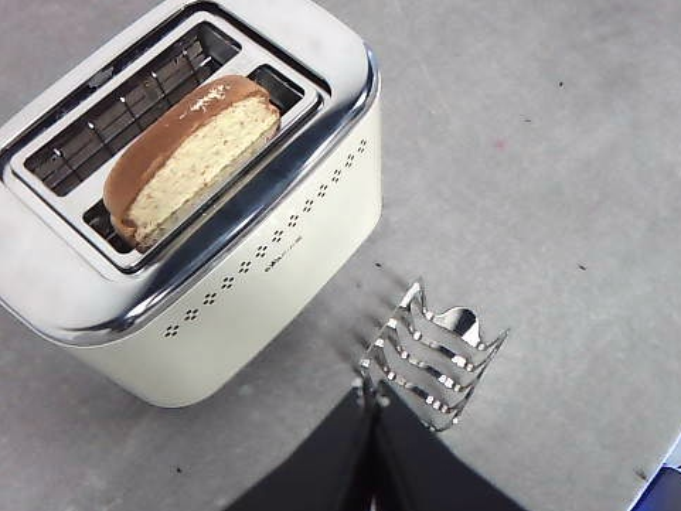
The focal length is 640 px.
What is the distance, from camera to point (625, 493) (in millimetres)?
440

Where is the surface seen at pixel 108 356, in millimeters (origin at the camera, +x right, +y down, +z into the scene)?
(-125, 54, 352)

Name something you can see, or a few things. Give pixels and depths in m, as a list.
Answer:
- rack (431, 358): 0.492 m

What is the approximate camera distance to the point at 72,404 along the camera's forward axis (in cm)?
50.2

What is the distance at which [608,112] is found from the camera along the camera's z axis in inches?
22.74

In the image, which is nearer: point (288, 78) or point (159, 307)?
point (159, 307)

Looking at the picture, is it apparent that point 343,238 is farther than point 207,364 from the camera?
Yes

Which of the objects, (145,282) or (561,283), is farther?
(561,283)

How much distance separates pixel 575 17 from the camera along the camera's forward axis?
0.629 m

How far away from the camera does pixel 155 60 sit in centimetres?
40.7

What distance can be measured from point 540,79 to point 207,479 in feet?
1.481

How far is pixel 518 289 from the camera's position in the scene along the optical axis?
20.14 inches

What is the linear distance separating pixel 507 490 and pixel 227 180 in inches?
11.42

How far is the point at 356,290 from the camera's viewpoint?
1.713 feet

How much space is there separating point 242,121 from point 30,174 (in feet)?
0.419

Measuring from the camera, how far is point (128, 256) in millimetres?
343

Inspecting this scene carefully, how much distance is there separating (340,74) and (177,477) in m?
0.306

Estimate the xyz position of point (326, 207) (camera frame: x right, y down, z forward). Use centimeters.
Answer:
(-0.9, -3.1, 41.4)
